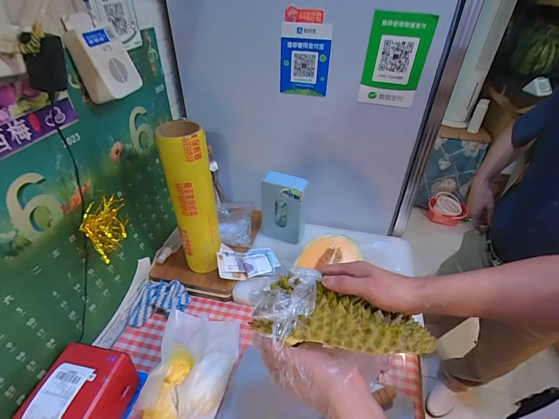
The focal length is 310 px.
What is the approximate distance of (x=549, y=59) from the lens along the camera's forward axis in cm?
167.5

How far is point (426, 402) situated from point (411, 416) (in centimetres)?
94.8

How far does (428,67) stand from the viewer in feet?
2.10

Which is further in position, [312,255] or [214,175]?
[214,175]

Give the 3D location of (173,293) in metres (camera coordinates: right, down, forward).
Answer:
(-0.250, 0.198, 0.736)

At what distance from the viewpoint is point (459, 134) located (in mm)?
2018

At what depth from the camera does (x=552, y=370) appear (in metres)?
1.41

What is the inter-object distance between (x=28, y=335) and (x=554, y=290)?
732 millimetres

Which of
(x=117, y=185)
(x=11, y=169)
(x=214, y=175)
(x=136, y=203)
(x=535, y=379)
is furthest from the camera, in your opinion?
(x=535, y=379)

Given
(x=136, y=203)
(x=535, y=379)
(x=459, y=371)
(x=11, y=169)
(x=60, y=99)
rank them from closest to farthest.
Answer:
(x=11, y=169), (x=60, y=99), (x=136, y=203), (x=459, y=371), (x=535, y=379)

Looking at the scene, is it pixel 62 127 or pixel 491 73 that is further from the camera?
pixel 491 73

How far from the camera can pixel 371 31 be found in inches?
24.86

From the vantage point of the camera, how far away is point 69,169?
533mm

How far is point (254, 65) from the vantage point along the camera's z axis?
767 millimetres

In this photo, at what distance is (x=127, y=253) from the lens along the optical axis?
0.71 meters

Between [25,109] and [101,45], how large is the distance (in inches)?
6.67

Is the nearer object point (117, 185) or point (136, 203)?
point (117, 185)

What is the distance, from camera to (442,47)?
24.54 inches

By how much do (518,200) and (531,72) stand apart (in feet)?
4.67

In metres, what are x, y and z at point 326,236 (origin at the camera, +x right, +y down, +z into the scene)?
(0.120, 0.068, 0.790)

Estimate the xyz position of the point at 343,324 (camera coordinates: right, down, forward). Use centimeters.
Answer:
(7.6, 13.6, 36.9)

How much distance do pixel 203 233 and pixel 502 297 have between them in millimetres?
559

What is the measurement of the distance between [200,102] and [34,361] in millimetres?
670
